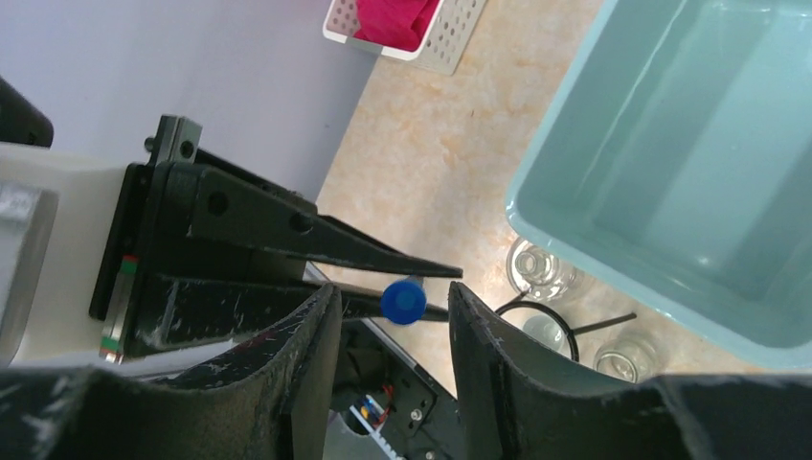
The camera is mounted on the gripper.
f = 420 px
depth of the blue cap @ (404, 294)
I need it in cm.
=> 12
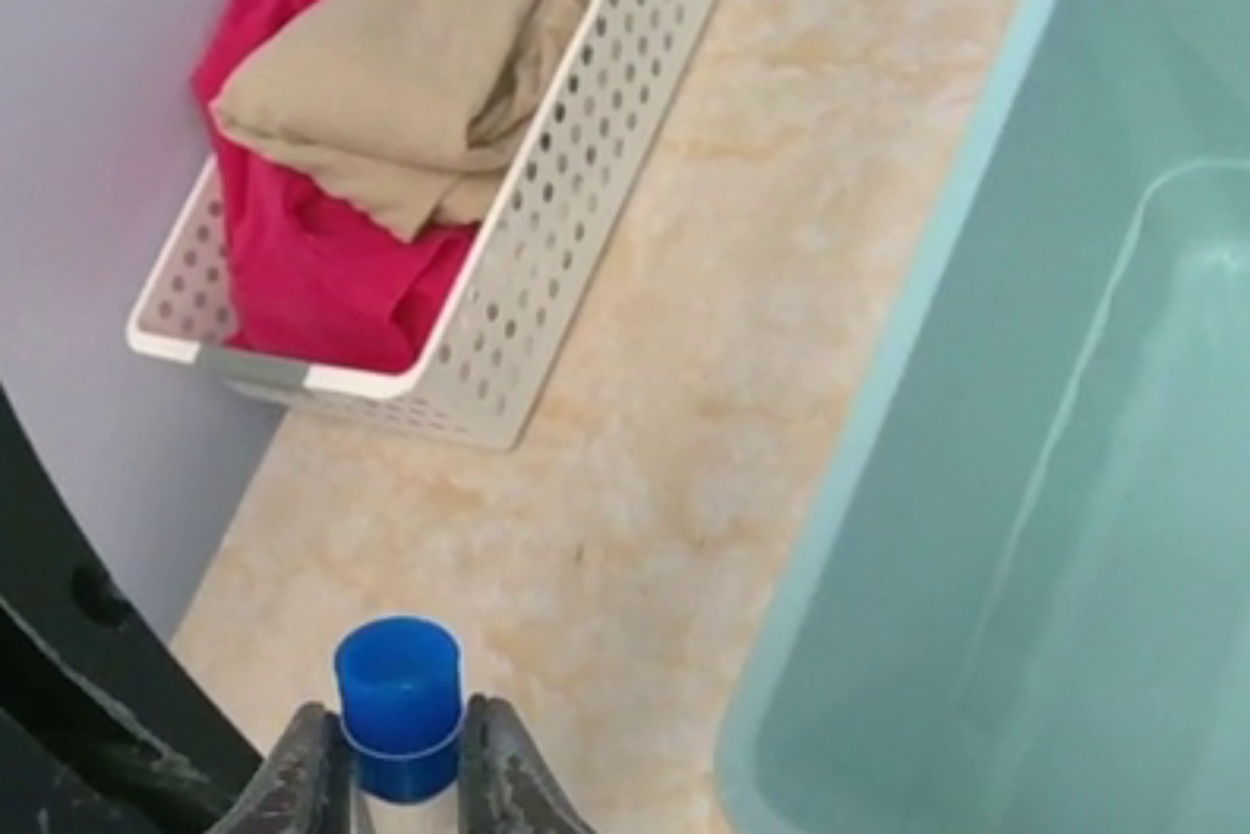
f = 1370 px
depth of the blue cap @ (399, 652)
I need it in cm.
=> 14
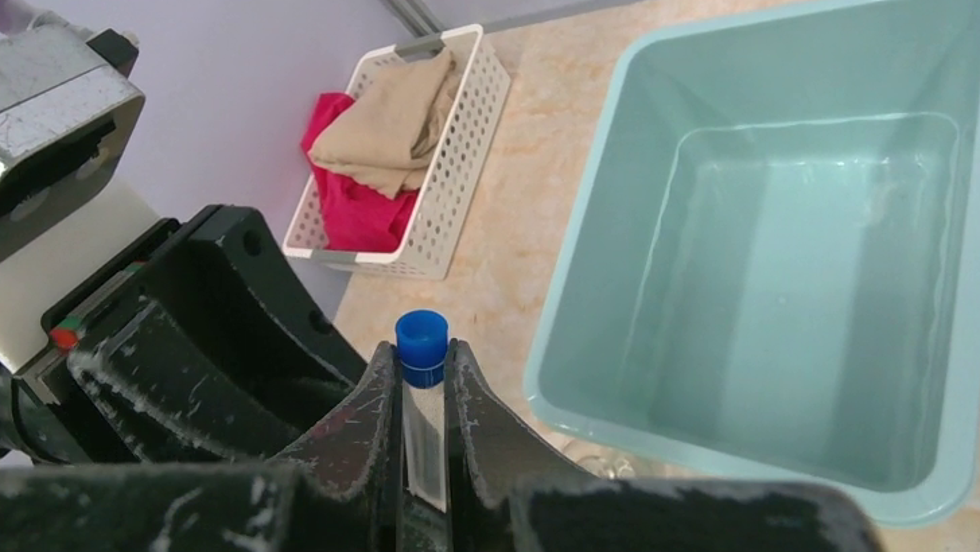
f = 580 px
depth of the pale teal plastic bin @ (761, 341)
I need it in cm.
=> 42
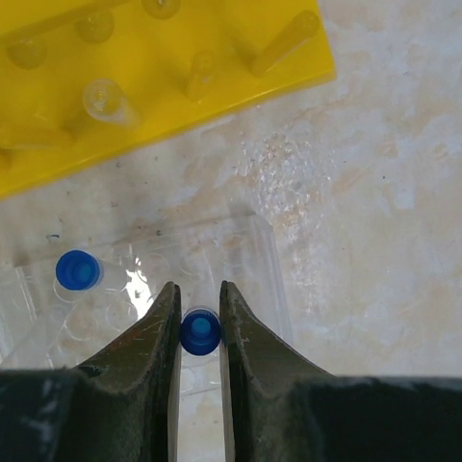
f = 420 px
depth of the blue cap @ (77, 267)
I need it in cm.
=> 13
